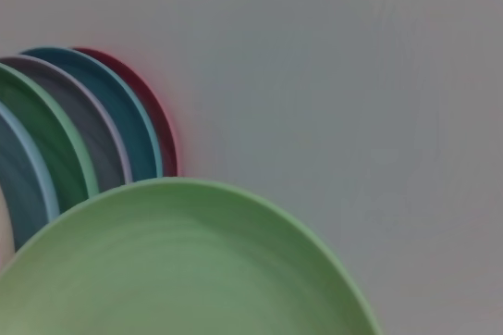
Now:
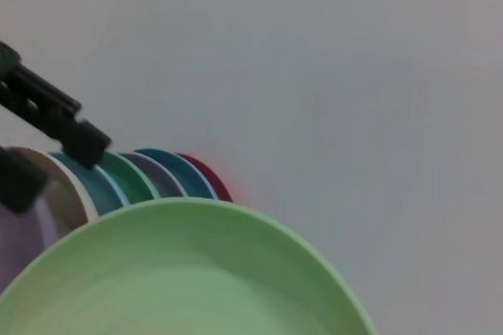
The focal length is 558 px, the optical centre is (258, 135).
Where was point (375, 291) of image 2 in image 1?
[322, 220]
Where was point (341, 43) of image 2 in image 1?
out of view
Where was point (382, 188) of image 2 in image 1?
[337, 110]
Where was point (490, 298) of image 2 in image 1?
[445, 235]
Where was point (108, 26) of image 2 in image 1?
out of view
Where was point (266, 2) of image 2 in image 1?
out of view
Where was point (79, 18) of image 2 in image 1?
out of view
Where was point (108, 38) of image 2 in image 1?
out of view
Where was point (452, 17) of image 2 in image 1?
out of view
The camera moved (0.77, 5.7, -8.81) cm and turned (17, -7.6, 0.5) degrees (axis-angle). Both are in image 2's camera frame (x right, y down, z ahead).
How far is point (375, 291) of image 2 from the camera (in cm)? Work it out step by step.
In image 1: (322, 220)
Lens distortion: small
With the camera's turn undone = (322, 220) rotated by (-17, 7.6, -0.5) degrees = (411, 407)
Shift in y = 407 - 291 = 116 px
Pixels from centre = 407 - 135 = 272 px
Depth = (focal length * move down - pixels from centre * move ahead) / shift = (558 * 5.7 - 272 * (-8.81)) / 116 = (3180.6 - (-2396.32)) / 116 = 5576.92 / 116 = 48.1 cm
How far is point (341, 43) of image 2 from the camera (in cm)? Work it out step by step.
In image 1: out of view, so can't triangulate
Estimated depth ≈ 51.8 cm
